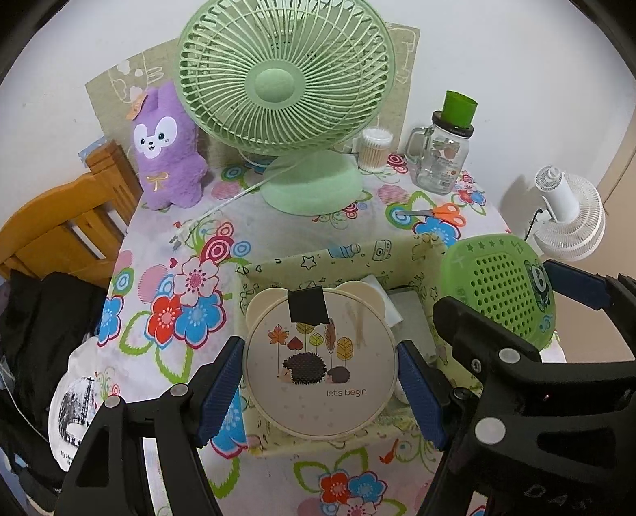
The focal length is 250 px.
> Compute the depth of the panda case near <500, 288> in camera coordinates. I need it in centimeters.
10
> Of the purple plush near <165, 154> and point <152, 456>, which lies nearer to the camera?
point <152, 456>
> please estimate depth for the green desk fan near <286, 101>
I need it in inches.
8
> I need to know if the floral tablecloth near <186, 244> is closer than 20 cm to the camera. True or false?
false
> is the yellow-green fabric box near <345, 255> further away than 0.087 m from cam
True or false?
true
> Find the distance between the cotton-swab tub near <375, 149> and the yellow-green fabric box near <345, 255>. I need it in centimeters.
27
